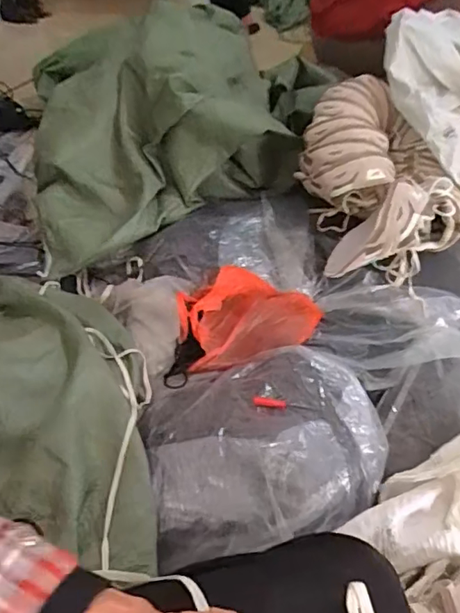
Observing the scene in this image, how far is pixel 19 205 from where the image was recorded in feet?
4.75

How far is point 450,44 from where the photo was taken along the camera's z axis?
114.1 centimetres

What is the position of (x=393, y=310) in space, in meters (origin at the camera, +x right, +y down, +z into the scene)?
(0.322, 0.008, 1.026)

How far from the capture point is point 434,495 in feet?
2.49

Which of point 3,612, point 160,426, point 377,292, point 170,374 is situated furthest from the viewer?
point 377,292

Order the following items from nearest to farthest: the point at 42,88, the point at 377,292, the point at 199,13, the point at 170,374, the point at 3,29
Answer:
1. the point at 170,374
2. the point at 377,292
3. the point at 199,13
4. the point at 42,88
5. the point at 3,29

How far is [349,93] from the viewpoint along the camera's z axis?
109.4 cm

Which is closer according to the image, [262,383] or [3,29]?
[262,383]

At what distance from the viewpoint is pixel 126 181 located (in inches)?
46.60

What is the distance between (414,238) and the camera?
0.94 metres

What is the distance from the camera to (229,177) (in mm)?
1220

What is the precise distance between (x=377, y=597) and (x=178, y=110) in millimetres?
971

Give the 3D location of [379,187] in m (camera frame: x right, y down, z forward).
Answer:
(0.286, -0.228, 1.006)

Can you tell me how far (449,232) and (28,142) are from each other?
1.26 metres

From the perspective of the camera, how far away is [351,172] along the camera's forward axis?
101.2 cm

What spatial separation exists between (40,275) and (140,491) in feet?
1.88

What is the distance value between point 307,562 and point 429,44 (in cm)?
113.1

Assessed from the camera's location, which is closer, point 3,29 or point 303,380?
point 303,380

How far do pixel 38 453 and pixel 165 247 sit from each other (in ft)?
1.67

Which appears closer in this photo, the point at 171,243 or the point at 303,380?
the point at 303,380

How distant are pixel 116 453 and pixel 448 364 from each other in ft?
1.89

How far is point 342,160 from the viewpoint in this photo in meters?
1.01

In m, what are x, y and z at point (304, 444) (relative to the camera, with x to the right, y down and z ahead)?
(0.108, 0.199, 0.747)
